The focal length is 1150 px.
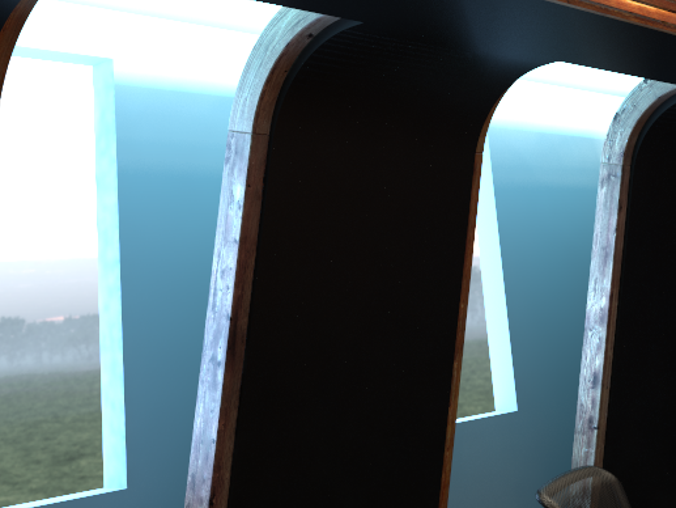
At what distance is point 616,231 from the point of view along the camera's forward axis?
25.5 ft

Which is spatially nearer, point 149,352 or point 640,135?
point 149,352

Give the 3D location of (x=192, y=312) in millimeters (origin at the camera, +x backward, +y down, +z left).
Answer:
(-6558, 305, 792)

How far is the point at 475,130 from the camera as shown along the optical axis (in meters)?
6.47

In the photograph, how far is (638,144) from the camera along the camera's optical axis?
7.75 meters

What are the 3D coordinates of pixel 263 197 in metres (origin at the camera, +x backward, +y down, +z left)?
(-5.50, -0.27, 0.35)

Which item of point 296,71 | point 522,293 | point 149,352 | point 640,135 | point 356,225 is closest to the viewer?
point 296,71

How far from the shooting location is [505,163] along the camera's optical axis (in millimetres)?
8771

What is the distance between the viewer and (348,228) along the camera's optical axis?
5.91 metres

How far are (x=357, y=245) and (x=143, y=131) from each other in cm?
141

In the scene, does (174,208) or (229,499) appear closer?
(229,499)

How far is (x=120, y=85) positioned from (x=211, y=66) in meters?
0.66

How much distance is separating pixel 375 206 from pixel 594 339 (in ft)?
8.51

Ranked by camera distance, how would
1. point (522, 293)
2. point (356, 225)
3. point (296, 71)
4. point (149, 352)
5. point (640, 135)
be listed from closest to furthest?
point (296, 71)
point (356, 225)
point (149, 352)
point (640, 135)
point (522, 293)

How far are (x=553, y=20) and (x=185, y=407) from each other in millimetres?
2888

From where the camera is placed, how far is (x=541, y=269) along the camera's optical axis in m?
8.94

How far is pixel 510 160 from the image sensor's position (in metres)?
8.82

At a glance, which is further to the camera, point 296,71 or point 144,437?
point 144,437

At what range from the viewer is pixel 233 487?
5652 mm

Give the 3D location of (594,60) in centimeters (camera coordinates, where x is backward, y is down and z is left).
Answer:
(-617, -105, -141)

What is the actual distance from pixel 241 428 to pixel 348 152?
55.4 inches

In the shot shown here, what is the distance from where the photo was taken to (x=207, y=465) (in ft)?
18.4

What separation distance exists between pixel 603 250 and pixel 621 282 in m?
0.25
